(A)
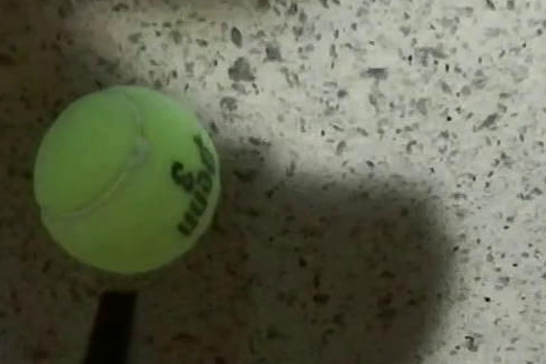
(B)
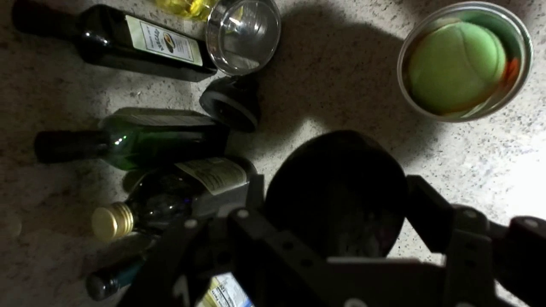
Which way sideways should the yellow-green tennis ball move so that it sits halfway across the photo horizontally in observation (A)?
right
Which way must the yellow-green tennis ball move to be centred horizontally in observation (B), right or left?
left
